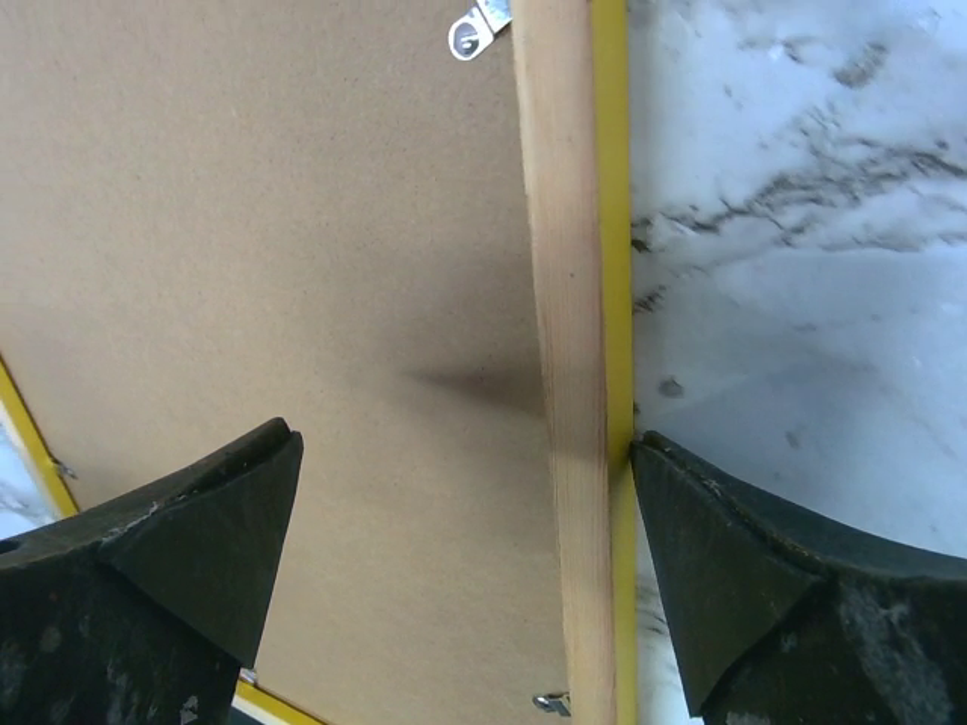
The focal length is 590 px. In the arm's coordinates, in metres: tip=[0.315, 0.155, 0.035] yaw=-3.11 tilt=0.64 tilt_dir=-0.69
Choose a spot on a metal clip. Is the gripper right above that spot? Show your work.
Metal clip: pixel (475, 30)
Going straight down, the gripper lands at: (503, 408)
Offset right in the image ~ -0.005 m
Offset up in the image ~ 0.092 m
Image right, in the arm's axes = (cos(yaw), sin(yaw)) = (cos(-3.11), sin(-3.11)) = (-1.000, -0.032)
Image up, in the arm's axes = (-sin(yaw), cos(yaw)) = (0.032, -1.000)
Move = offset right * image right + offset up * image up = -0.005 * (-1.000, -0.032) + 0.092 * (0.032, -1.000) = (0.008, -0.092) m
Goal = tip + move = (0.315, 0.155) + (0.008, -0.092) = (0.323, 0.063) m
Distance to move = sqrt(0.008**2 + (-0.092)**2) = 0.092 m
Lined up (within 0.02 m)? 0.092 >= 0.02, so no
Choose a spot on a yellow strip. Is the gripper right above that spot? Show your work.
Yellow strip: pixel (612, 154)
Going straight down, the gripper lands at: (503, 408)
Offset right in the image ~ 0.028 m
Offset up in the image ~ 0.068 m
Image right, in the arm's axes = (cos(yaw), sin(yaw)) = (cos(-3.11), sin(-3.11)) = (-1.000, -0.032)
Image up, in the arm's axes = (-sin(yaw), cos(yaw)) = (0.032, -1.000)
Move = offset right * image right + offset up * image up = 0.028 * (-1.000, -0.032) + 0.068 * (0.032, -1.000) = (-0.026, -0.069) m
Goal = tip + move = (0.315, 0.155) + (-0.026, -0.069) = (0.289, 0.086) m
Distance to move = sqrt((-0.026)**2 + (-0.069)**2) = 0.074 m
Lined up (within 0.02 m)? 0.074 >= 0.02, so no
